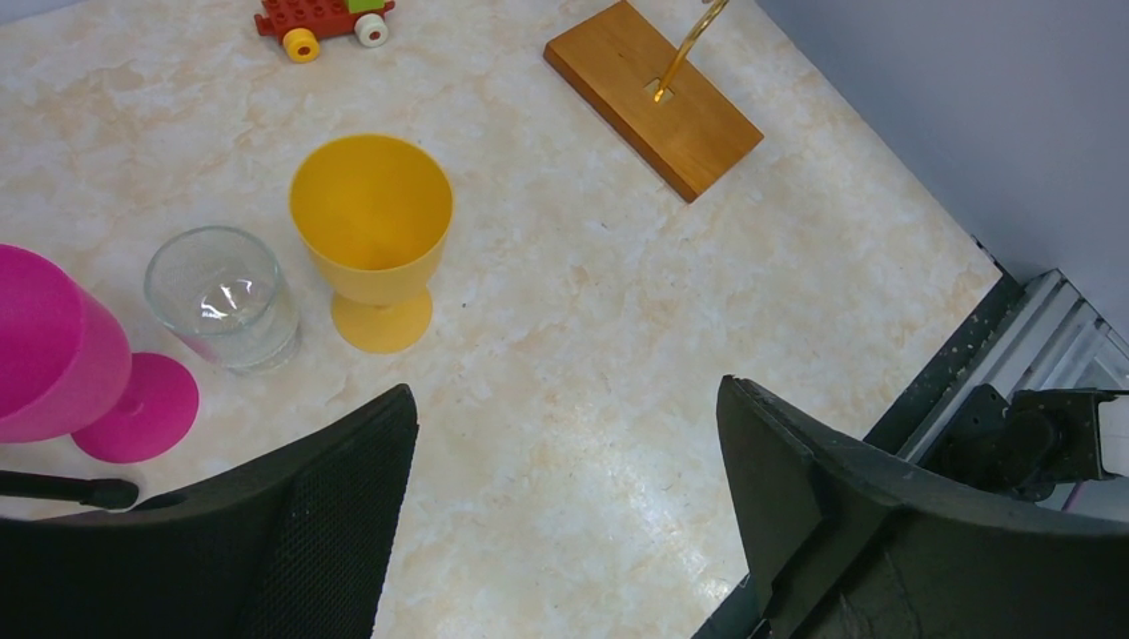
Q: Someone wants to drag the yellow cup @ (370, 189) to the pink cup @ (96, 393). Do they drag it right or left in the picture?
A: left
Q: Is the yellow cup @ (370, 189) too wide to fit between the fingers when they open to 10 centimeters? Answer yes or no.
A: No
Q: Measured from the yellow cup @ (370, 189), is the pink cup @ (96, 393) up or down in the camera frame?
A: down
